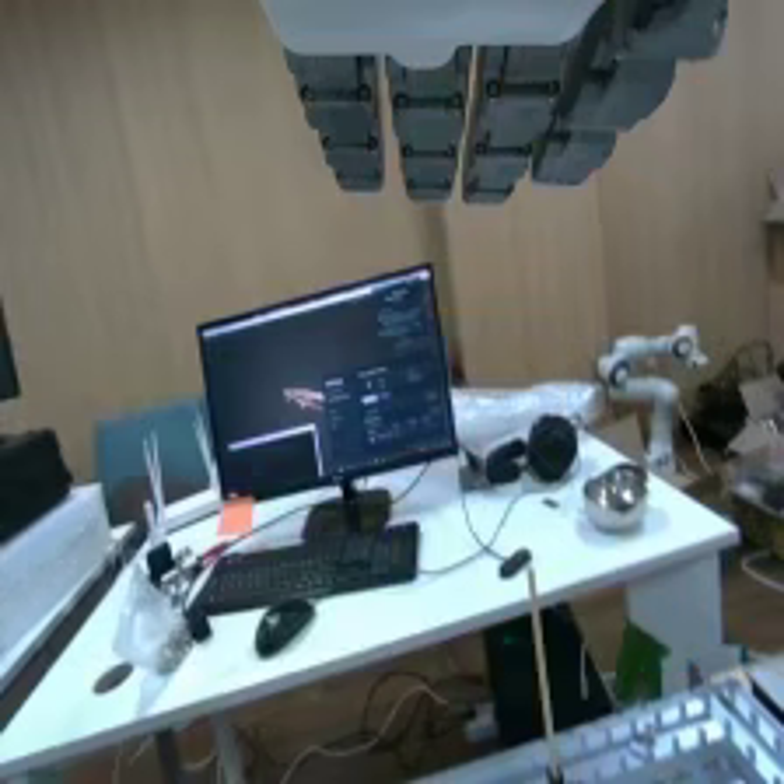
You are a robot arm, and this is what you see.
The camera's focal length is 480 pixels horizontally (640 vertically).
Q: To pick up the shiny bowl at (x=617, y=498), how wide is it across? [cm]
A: Maybe 10.1 centimeters.
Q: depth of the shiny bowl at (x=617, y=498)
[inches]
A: 33.9 inches from the camera.
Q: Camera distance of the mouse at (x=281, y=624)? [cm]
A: 78.3 centimeters.
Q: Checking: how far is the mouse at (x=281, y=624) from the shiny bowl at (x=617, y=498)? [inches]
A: I'd say 24.0 inches.
